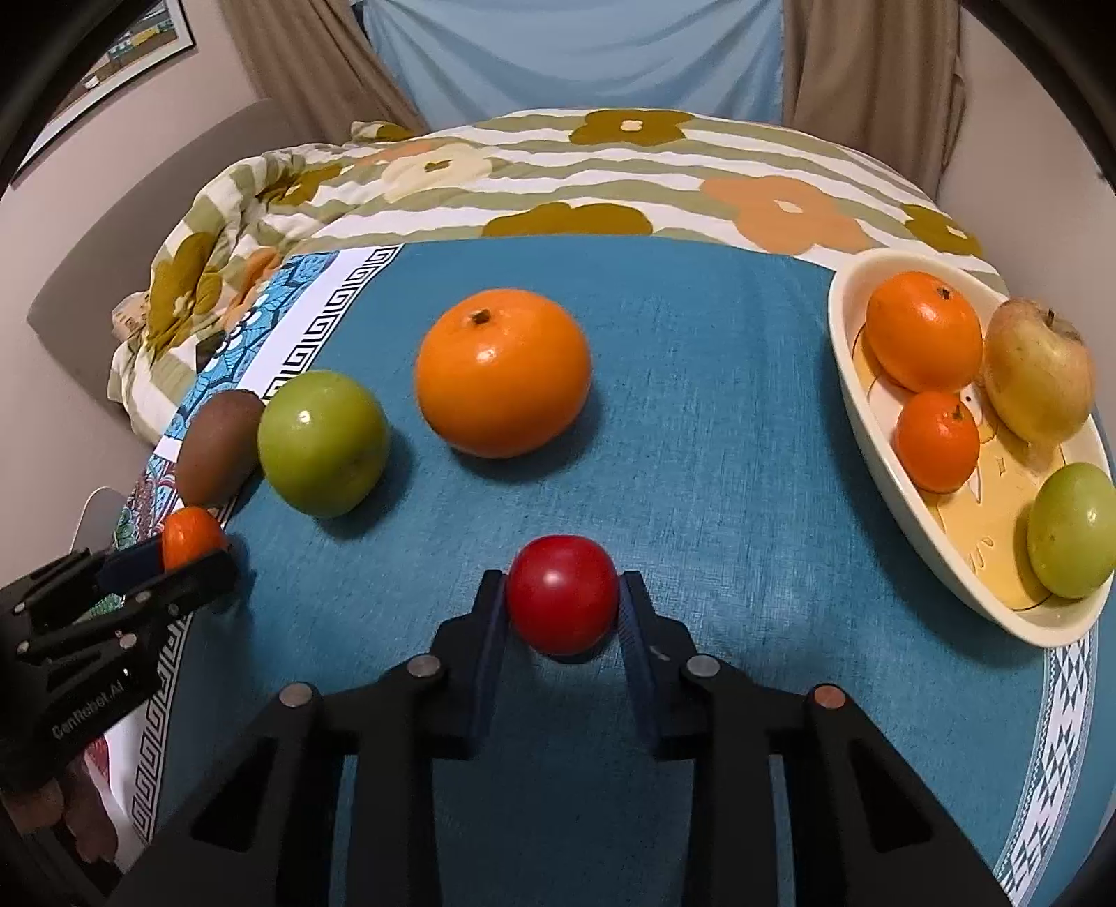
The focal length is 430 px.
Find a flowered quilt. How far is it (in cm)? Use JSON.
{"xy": [676, 174], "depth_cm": 58.4}
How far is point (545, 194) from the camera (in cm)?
60.8
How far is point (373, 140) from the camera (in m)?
1.027
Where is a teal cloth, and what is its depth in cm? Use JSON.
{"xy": [711, 461], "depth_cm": 14.3}
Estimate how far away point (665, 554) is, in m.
0.131
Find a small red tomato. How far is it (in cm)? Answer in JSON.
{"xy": [563, 587], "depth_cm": 10.5}
